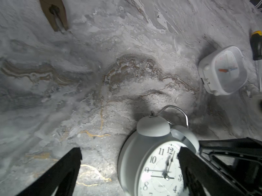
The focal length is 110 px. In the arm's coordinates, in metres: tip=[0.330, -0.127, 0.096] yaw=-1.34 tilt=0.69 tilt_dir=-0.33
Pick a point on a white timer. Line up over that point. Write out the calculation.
White timer: pixel (222, 71)
Where the gripper would land: (108, 132)
Gap right in the picture ≈ 0.239 m
Gap up in the picture ≈ 0.108 m
Picture right, in the arm's axes = (cos(yaw), sin(yaw)) = (cos(-1.34), sin(-1.34)) = (0.229, -0.973)
Picture up, in the arm's axes = (-sin(yaw), cos(yaw)) = (0.973, 0.229)
Move = gap right × picture right + gap up × picture up = 0.239 × (0.229, -0.973) + 0.108 × (0.973, 0.229) = (0.160, -0.208) m
Target = tip + move = (0.330, -0.127) + (0.160, -0.208) = (0.490, -0.335) m
Distance to move = √(0.160² + (-0.208)²) = 0.262 m
Already lined up (within 0.02 m)? 0.262 ≥ 0.02, so no
